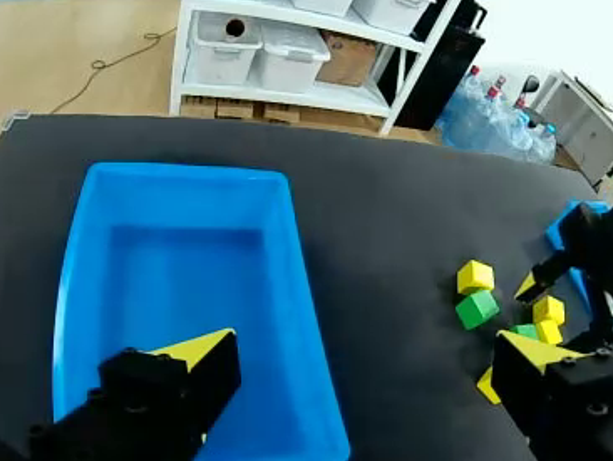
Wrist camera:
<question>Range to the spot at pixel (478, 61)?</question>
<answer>208.5 centimetres</answer>
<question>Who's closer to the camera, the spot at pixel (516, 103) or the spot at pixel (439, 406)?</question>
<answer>the spot at pixel (439, 406)</answer>
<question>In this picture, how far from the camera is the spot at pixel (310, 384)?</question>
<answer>21.4 centimetres</answer>
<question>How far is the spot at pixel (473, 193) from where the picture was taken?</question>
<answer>49.2 centimetres</answer>
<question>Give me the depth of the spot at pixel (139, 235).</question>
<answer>29.9 centimetres</answer>
